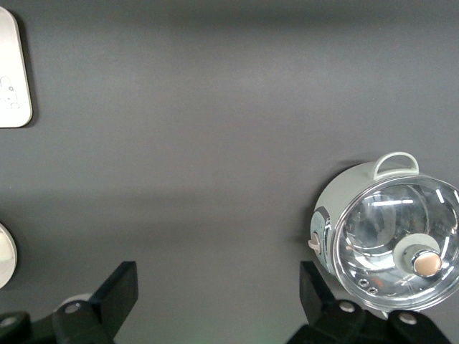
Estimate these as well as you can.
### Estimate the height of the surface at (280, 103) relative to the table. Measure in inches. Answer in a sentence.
The surface at (280, 103) is 0.0 inches above the table.

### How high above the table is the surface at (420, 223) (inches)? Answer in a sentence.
The surface at (420, 223) is 2.2 inches above the table.

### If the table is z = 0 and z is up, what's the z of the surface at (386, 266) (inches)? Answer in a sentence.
Measured up from the table, the surface at (386, 266) is at 3.2 inches.

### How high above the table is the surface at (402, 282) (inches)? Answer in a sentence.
The surface at (402, 282) is 5.0 inches above the table.

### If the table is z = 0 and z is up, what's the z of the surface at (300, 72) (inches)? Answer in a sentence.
Measured up from the table, the surface at (300, 72) is at 0.0 inches.

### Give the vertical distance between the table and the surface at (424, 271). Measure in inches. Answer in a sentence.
Relative to the table, the height of the surface at (424, 271) is 7.1 inches.

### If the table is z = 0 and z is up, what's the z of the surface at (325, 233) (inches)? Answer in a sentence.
The surface at (325, 233) is 4.1 inches above the table.

